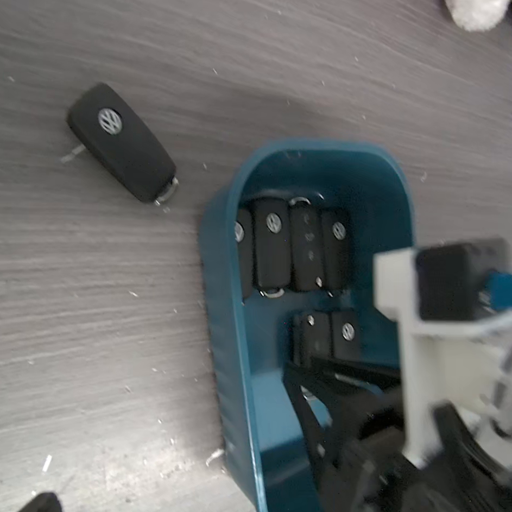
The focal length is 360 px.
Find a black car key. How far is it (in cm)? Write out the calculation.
Pixel: (106, 124)
Edge pixels: (104, 165), (146, 127)
Size in the image = sqrt((146 - 104)^2 + (165 - 127)^2) = 57 px
Actual size: about 3.4 cm
Distance from the camera = focal length * actual size / size in the image = 360 * 3.4 / 57 = 21.5 cm
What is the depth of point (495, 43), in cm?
45.3
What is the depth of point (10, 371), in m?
0.203
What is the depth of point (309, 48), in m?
0.302
